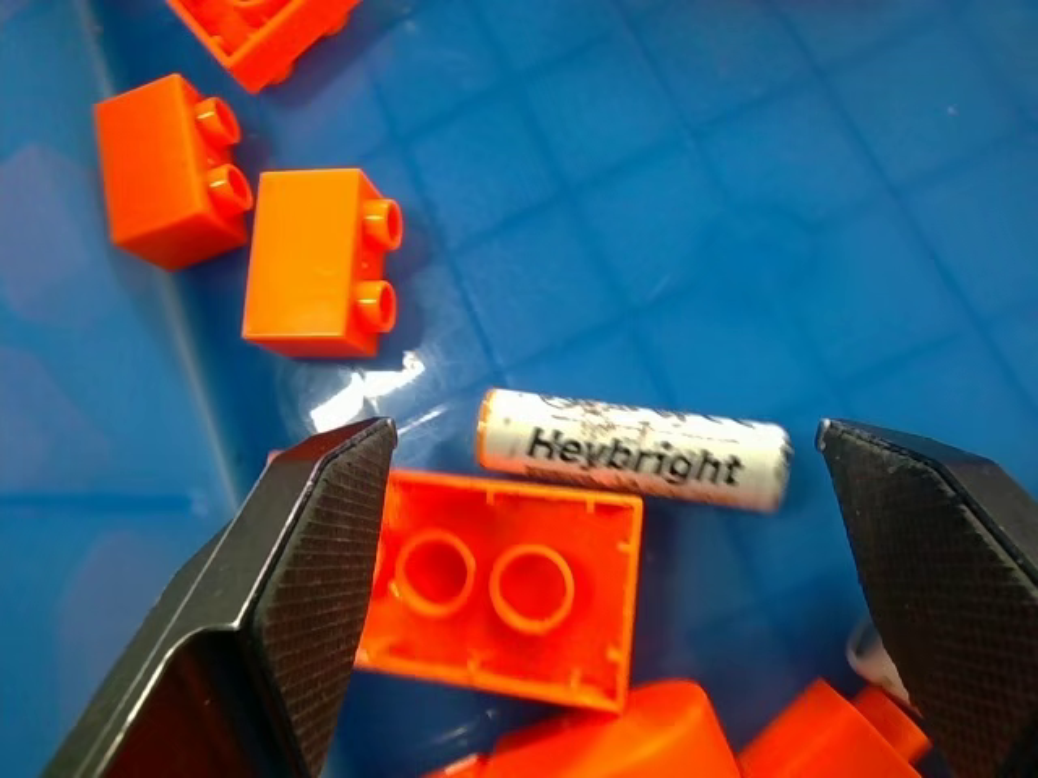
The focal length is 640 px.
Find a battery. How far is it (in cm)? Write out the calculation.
Location: (631, 448)
Opposite edges: (477, 426), (788, 471)
Apparent size = √((788 - 477)² + (471 - 426)²) = 314 px
Real size ≈ 5.2 cm
Depth = focal length × real size / apparent size = 640 × 5.2 / 314 = 10.6 cm
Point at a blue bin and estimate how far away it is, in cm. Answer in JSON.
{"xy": [910, 209], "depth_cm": 12.1}
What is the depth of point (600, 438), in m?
0.108
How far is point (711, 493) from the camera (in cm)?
10.6
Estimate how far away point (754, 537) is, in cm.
11.2
